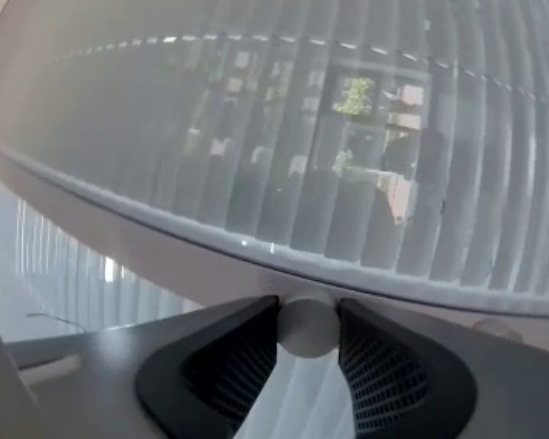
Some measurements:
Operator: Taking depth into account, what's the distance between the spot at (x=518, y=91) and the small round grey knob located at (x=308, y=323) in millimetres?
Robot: 178
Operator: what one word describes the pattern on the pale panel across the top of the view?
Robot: striped
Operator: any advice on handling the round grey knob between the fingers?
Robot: grip it gently and pull steadily
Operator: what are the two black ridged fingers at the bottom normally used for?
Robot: gripping and picking things up
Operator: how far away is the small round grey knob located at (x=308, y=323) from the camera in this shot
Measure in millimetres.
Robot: 101
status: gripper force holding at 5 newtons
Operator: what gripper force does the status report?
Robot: 5 newtons
